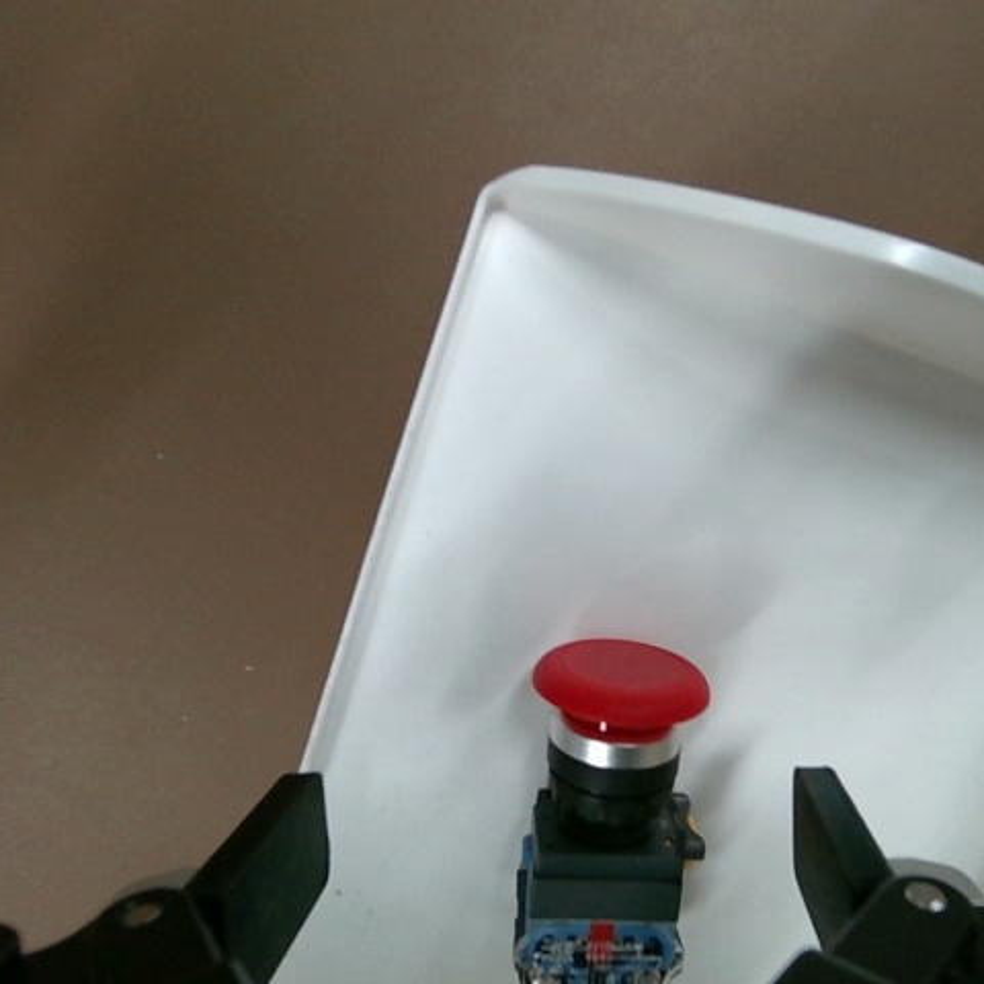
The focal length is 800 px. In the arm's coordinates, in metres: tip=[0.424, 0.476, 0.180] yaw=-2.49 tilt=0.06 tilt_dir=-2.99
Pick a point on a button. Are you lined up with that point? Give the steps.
Button: pixel (611, 792)
Where the gripper would land: (559, 779)
Gap right in the image ≈ 0.011 m
Gap up in the image ≈ -0.002 m
Image right, in the arm's axes = (cos(yaw), sin(yaw)) = (cos(-2.49), sin(-2.49)) = (-0.795, -0.606)
Image up, in the arm's axes = (-sin(yaw), cos(yaw)) = (0.606, -0.795)
Move = gap right * image right + gap up * image up = 0.011 * (-0.795, -0.606) + (-0.002) * (0.606, -0.795) = (-0.010, -0.005) m
New position = tip + move = (0.424, 0.476) + (-0.010, -0.005) = (0.414, 0.471) m
Distance to move = sqrt((-0.010)^2 + (-0.005)^2) = 0.011 m
Lined up (within 0.02 m)? 0.011 < 0.02, so yes
